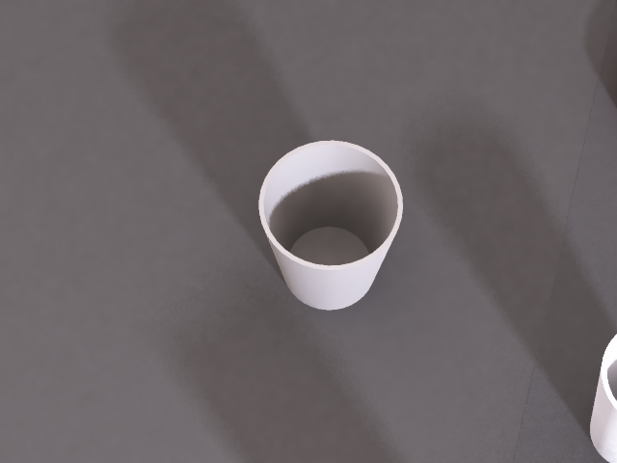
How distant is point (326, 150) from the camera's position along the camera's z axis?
38.45 inches

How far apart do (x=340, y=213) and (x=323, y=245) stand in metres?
0.026

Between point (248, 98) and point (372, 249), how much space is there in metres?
0.149

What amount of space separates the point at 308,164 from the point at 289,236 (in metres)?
0.066

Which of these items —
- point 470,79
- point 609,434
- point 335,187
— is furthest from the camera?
point 470,79

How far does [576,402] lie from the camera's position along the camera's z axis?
1.000 metres

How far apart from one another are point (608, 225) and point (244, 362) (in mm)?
263

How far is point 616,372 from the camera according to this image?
0.956 metres

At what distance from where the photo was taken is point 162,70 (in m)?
1.105

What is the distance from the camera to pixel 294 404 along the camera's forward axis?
3.282 ft

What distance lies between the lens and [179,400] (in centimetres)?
100.1

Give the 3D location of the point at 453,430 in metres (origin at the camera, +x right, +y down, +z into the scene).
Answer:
(0.092, 0.126, 0.993)

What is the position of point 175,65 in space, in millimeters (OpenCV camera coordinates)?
(-94, -118, 1107)

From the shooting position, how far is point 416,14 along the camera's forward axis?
1125 millimetres

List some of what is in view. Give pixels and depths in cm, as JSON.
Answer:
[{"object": "cup", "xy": [330, 220], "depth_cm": 104.2}]

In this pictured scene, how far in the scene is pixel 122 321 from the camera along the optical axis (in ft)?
3.361

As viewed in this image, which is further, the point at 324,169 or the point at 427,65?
the point at 427,65

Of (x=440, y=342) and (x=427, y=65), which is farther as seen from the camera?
(x=427, y=65)
